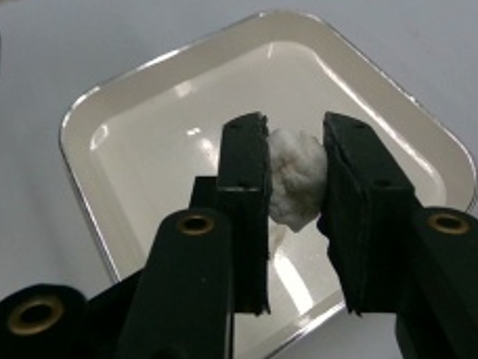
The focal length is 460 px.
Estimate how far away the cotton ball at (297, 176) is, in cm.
9.9
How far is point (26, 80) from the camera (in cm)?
26.0
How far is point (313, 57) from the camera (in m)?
0.254
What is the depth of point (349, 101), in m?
0.234
